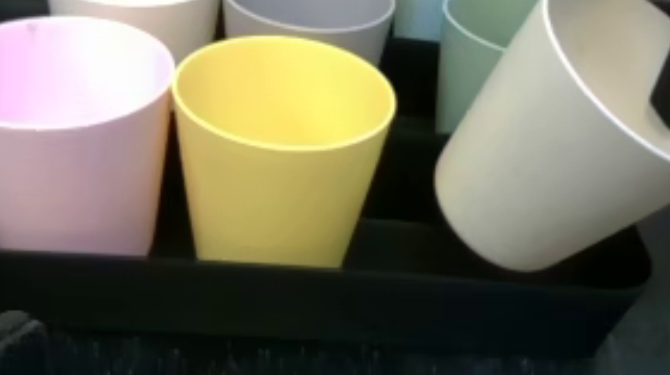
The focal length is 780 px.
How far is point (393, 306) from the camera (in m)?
0.27
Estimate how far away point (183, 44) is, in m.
0.32
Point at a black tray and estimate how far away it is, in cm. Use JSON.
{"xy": [269, 297], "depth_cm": 26.4}
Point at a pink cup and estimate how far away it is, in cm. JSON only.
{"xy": [58, 139], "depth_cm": 22.8}
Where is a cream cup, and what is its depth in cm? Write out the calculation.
Pixel: (570, 137)
Edges: (508, 46), (631, 222)
Apparent size = √((631 − 508)² + (222 − 46)²) = 215 px
True size ≈ 6.6 cm
Distance = focal length × true size / apparent size = 780 × 6.6 / 215 = 23.9 cm
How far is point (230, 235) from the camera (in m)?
0.26
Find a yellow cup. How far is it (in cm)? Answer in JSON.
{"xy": [281, 151], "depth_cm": 23.3}
